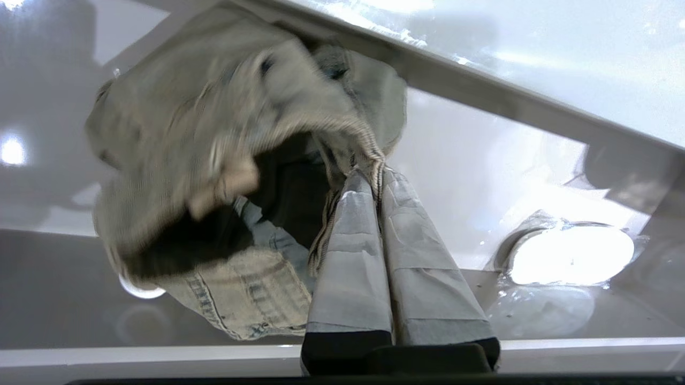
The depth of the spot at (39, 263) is 310 millimeters.
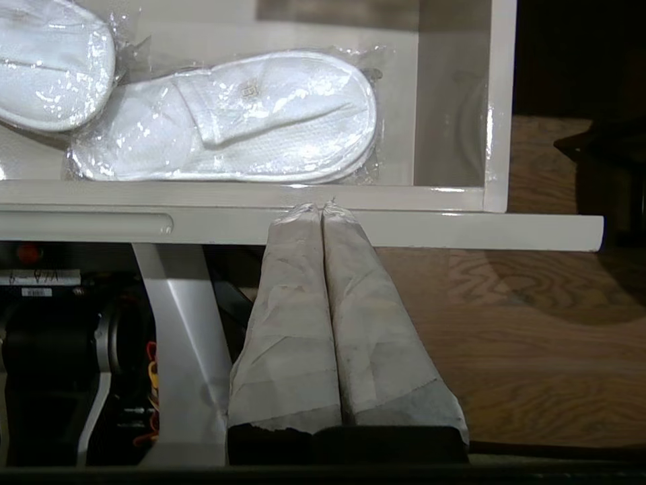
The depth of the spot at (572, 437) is 874 millimeters.
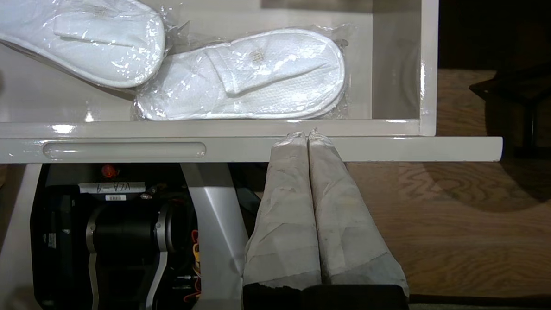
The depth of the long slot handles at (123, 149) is 216 millimeters.
